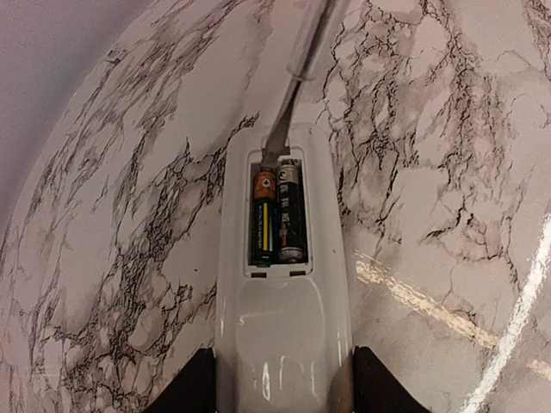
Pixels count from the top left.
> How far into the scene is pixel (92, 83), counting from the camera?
Pixel (92, 83) has a depth from the camera of 30.8 centimeters.
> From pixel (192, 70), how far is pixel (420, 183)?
A string stretched from pixel (192, 70) to pixel (420, 183) would measure 21.2 centimeters.
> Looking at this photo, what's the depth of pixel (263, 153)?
Relative to the camera, pixel (263, 153) sits at a depth of 12.5 centimeters.
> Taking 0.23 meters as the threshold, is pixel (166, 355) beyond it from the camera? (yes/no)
no
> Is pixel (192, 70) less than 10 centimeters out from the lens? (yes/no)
no
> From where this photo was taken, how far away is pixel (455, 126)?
Pixel (455, 126) appears at a camera distance of 14.7 centimeters.
